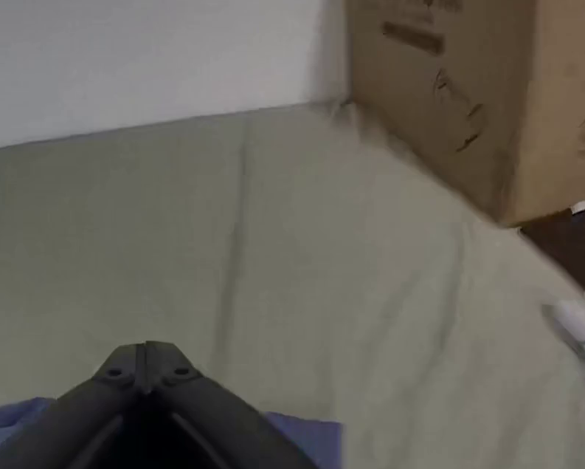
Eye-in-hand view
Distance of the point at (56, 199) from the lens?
~63cm
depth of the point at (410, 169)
~72cm
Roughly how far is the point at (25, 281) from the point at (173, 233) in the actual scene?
~21cm
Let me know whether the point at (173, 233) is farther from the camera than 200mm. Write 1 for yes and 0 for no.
1
